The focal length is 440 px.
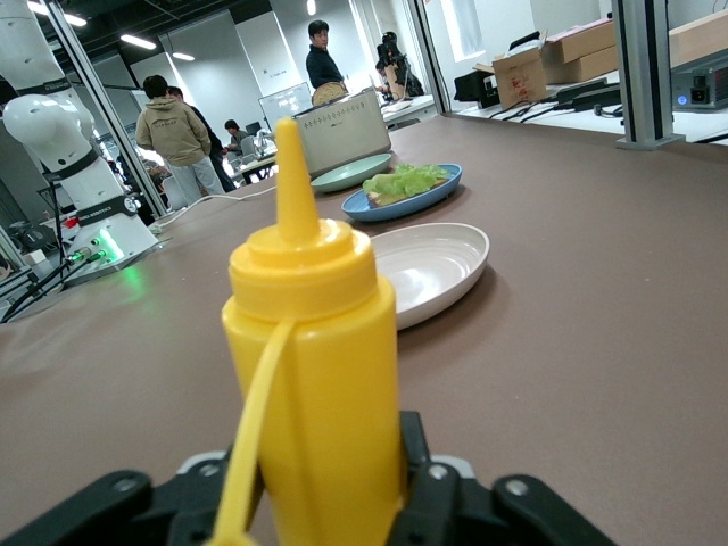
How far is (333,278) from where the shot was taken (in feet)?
0.320

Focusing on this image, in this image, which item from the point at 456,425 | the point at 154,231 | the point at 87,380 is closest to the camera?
the point at 456,425

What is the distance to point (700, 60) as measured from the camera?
67.8 cm

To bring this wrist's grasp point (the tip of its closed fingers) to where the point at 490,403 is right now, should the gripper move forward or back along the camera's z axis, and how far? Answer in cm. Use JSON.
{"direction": "forward", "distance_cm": 8.7}

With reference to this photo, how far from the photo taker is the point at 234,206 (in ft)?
4.232

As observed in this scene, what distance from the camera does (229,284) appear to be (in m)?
0.624

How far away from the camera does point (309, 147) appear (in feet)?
3.903

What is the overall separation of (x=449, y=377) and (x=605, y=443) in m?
0.100

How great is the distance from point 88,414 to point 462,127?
3.629ft

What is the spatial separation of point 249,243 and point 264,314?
0.017 metres

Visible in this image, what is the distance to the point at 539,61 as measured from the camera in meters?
1.219

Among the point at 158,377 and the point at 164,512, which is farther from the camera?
the point at 158,377

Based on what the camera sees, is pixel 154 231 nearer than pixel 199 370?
No

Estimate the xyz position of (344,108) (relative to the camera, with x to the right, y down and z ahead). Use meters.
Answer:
(-0.061, -0.439, 1.158)

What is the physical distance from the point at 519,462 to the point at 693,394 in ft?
0.299

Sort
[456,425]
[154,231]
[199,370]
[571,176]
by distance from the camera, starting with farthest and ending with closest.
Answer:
1. [154,231]
2. [571,176]
3. [199,370]
4. [456,425]

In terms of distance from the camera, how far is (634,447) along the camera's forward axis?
7.74 inches

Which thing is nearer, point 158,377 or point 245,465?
point 245,465

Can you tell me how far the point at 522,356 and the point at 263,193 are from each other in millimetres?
1179

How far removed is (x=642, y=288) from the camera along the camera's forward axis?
0.300 meters

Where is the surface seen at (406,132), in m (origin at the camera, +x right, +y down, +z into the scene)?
(0.140, -0.504, 1.554)

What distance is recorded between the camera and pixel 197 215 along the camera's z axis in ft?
4.593

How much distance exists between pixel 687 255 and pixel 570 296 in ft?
0.297

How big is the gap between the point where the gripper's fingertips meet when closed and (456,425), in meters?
0.104

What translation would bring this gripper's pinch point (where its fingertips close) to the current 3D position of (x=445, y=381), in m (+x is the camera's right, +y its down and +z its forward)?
(0.061, 0.008, 0.118)

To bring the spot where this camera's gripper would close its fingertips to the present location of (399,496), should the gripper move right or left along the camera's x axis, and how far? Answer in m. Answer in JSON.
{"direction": "right", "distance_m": 0.021}

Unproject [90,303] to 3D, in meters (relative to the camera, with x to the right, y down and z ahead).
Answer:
(-0.512, 0.052, 0.808)
